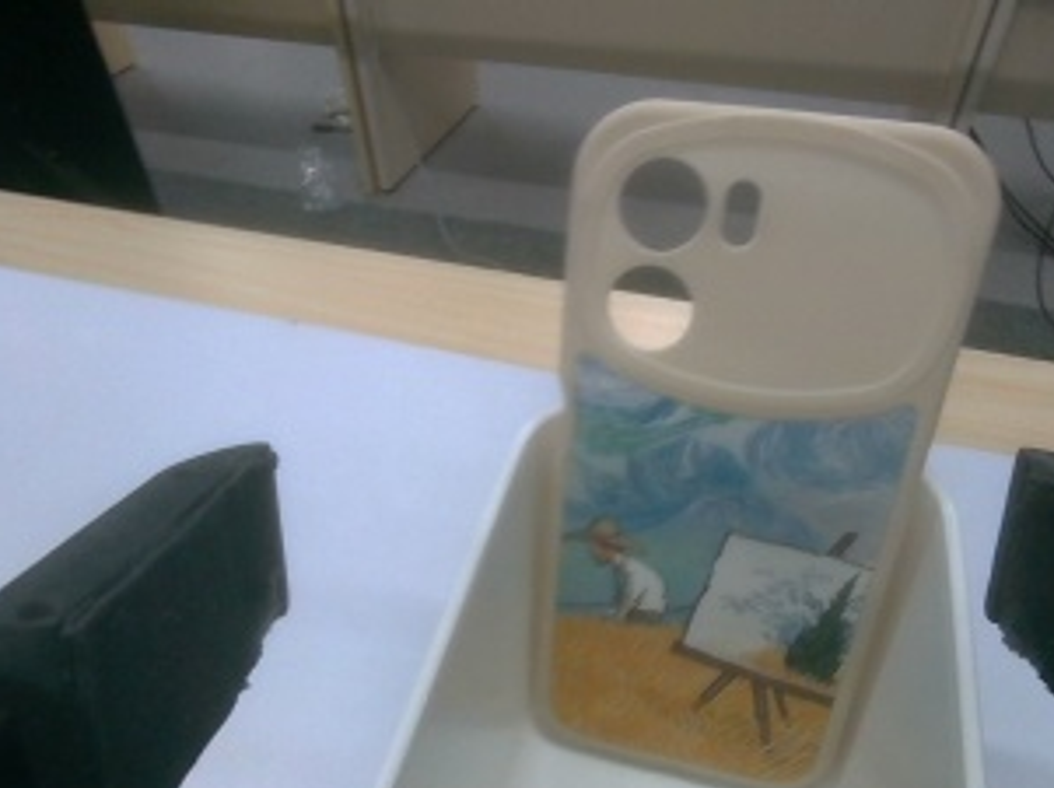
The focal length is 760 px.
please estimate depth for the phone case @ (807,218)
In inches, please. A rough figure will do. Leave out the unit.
6

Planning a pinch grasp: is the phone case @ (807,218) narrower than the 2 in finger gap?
No.

